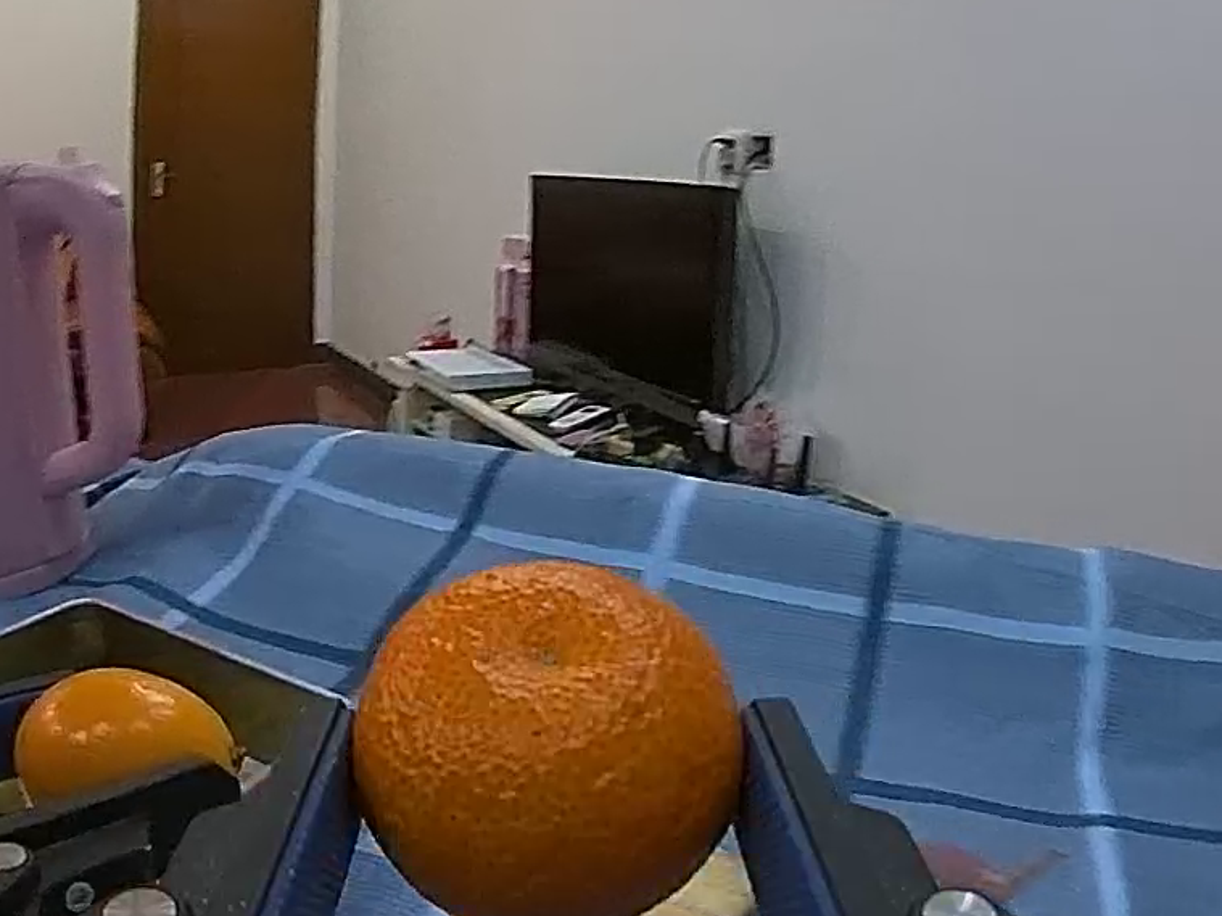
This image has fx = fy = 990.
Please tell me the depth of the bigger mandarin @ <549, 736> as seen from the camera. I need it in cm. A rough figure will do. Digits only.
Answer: 10
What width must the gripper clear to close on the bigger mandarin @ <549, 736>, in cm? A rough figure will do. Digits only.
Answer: 4
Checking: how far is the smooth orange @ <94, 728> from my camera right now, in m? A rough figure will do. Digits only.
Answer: 0.16
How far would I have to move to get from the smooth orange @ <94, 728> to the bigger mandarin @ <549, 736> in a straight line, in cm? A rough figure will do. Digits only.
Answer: 10
